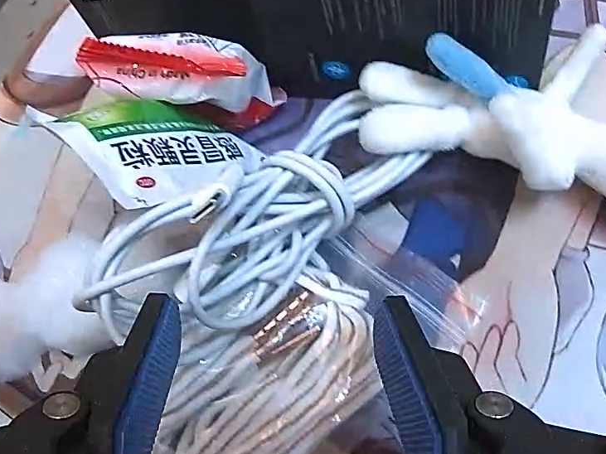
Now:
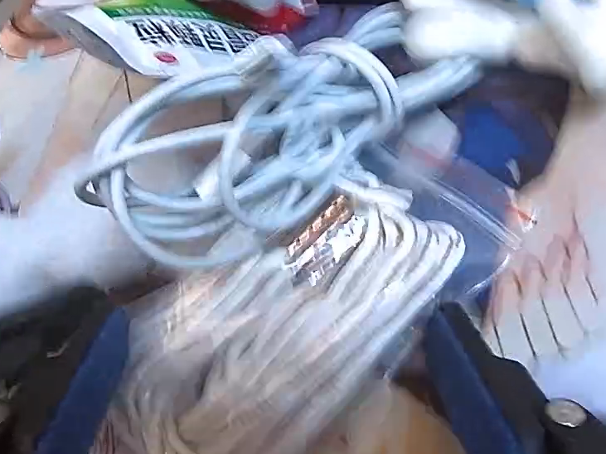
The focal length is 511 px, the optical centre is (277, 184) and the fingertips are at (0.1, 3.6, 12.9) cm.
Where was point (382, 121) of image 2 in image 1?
[336, 223]
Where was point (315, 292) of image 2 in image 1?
[276, 377]
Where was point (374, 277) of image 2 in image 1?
[328, 367]
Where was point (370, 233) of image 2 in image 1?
[327, 329]
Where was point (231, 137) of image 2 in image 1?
[197, 258]
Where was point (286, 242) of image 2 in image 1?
[253, 331]
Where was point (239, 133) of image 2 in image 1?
[204, 254]
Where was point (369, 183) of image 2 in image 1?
[329, 283]
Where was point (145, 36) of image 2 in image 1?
[127, 158]
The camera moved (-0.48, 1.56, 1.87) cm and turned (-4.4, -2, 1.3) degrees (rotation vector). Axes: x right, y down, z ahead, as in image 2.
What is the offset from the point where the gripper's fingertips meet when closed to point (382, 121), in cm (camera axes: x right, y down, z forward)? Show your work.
In image 1: (336, 223)
Lens distortion: small
Corrected for the turn = (336, 223) rotated by (4.4, 2, -1.3) degrees = (354, 182)
Shift in y = 182 - 121 = 61 px
Pixels from centre = 182 - 184 = -2 px
Depth = (focal length × move down - pixels from centre × move ahead) / shift = (511 × 1.56 - (-2) × 1.87) / 61 = (797.16 - (-3.74)) / 61 = 800.9 / 61 = 13.1 cm
Right of the camera = (x - centre x) × depth / focal length = (382 - 277) × 13.1 / 511 = 2.7 cm
Down from the camera = (y - centre y) × depth / focal length = (121 - 184) × 13.1 / 511 = -1.6 cm
Offset = (right, down, depth) - fingertips = (2.7, -1.6, 13.1) - (0.1, 3.6, 12.9) = (2.6, -5.2, 0.2) cm
If I closed now, would that point be between the fingertips? no
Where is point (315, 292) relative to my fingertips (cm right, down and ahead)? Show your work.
In image 1: (276, 377)
Lens distortion: too large to triangulate
Estimated depth ≈ 13.1 cm
Right of the camera = (x - centre x) × depth / focal length = (315 - 277) × 13.1 / 511 = 1.0 cm
Down from the camera = (y - centre y) × depth / focal length = (292 - 184) × 13.1 / 511 = 2.8 cm
Offset = (right, down, depth) - fingertips = (1.0, 2.8, 13.1) - (0.1, 3.6, 12.9) = (0.9, -0.8, 0.2) cm
If I closed now, would that point be between the fingertips? yes
